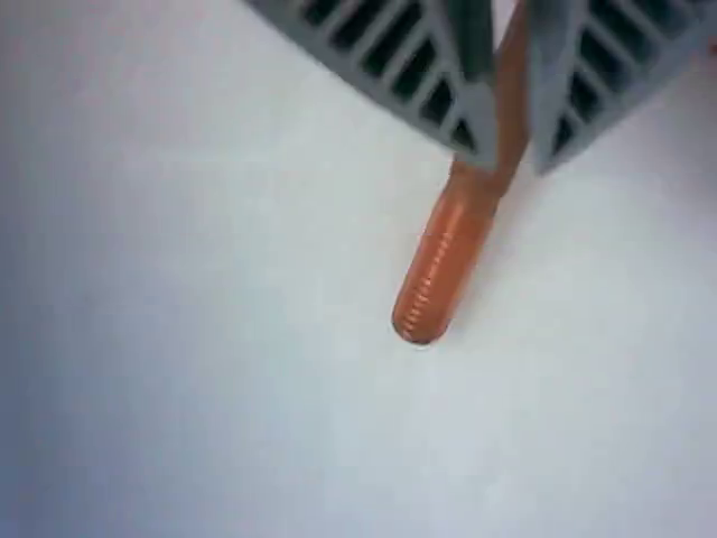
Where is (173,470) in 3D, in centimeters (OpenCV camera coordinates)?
(-5.2, 6.3, 15.4)

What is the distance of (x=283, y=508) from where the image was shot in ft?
0.511

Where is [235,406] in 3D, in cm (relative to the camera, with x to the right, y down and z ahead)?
(-3.5, 4.6, 16.3)

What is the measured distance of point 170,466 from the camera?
155mm

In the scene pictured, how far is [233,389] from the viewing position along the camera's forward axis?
0.539 ft

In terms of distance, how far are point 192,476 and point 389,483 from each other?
0.199 ft

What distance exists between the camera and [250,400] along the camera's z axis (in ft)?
0.537

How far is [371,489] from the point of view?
0.527 feet

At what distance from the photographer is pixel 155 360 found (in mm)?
164

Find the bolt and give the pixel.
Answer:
(447,256)

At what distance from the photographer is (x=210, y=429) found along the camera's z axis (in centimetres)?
16.0

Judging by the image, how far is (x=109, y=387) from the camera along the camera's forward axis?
0.159 meters
